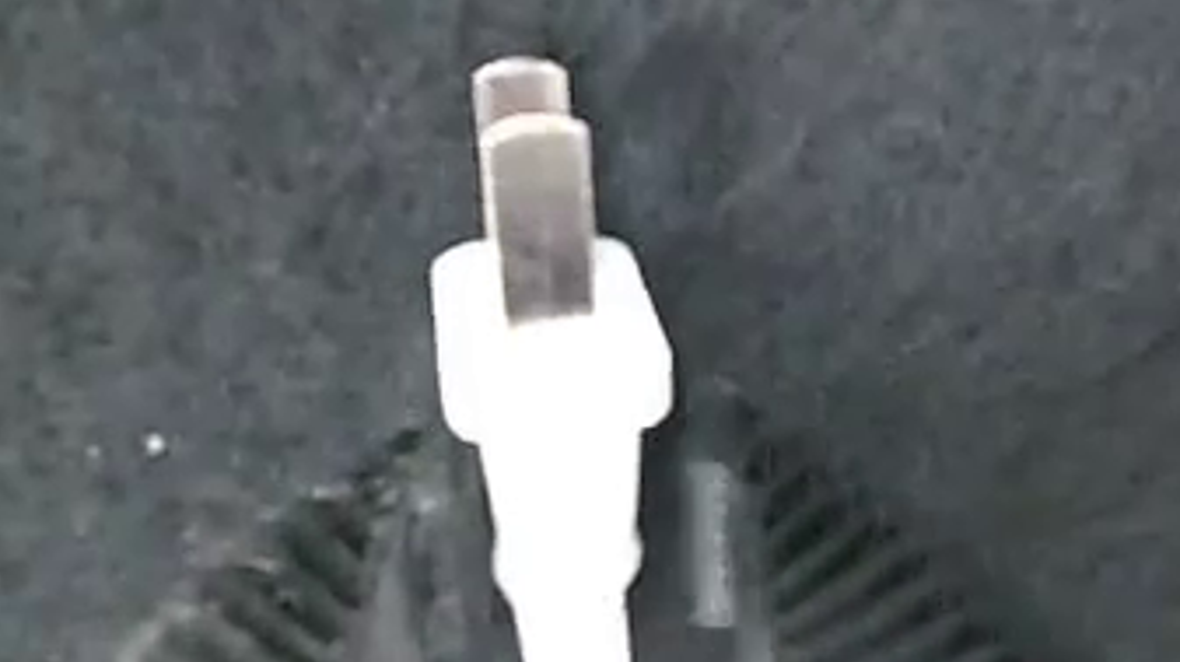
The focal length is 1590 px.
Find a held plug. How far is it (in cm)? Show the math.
Pixel: (547, 369)
Opposite edges: (474, 445), (672, 386)
Apparent span = √((672 - 474)² + (445 - 386)²) = 207 px
Physical span ≈ 1.4 cm
Distance = focal length · physical span / apparent span = 1590 · 1.4 / 207 = 10.8 cm
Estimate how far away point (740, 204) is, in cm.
11.7
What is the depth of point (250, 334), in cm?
11.9
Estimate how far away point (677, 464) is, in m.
0.123
